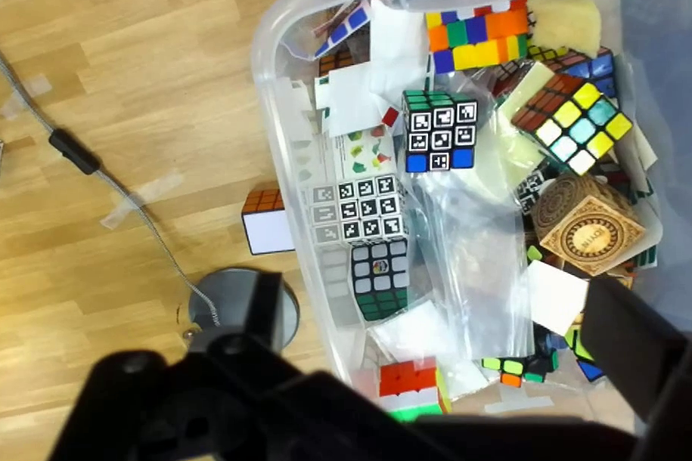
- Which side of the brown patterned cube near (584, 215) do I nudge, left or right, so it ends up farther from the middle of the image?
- left
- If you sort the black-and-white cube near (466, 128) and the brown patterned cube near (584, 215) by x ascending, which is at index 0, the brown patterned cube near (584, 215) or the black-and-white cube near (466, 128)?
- the black-and-white cube
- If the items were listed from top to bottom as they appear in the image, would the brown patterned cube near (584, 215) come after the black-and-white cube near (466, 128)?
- yes
